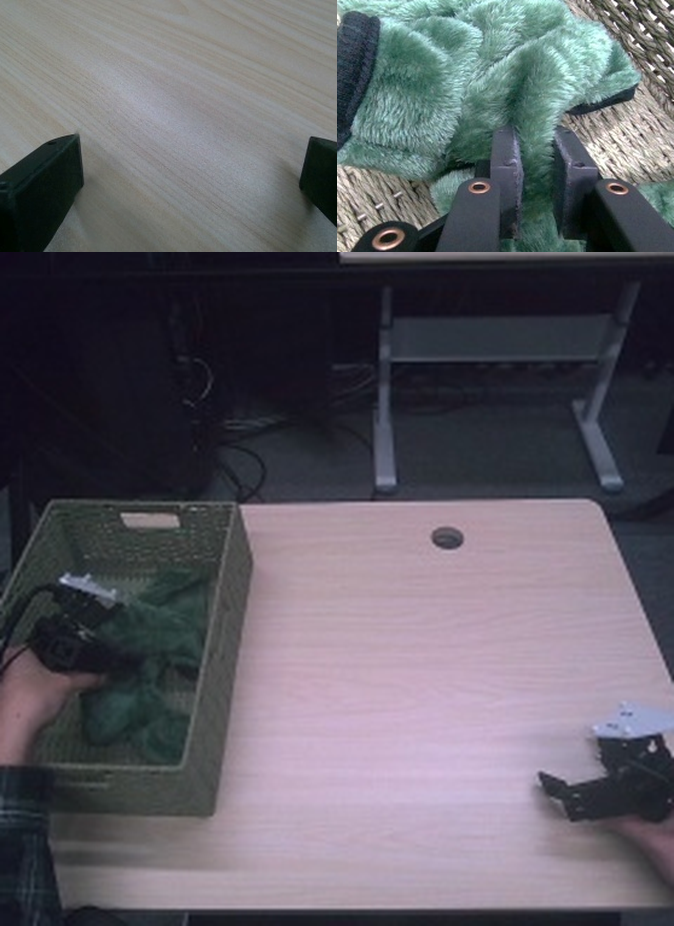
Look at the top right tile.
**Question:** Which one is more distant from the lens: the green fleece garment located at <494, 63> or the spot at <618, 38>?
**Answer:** The spot at <618, 38>

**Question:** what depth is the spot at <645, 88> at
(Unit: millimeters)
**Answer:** Approx. 174mm

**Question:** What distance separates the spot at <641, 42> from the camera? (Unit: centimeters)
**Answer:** Approx. 16.0cm

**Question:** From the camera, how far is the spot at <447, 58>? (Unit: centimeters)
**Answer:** Approx. 9.5cm

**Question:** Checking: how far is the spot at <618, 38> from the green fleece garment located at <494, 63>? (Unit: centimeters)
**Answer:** Approx. 11.5cm

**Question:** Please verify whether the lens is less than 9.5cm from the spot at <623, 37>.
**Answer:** No

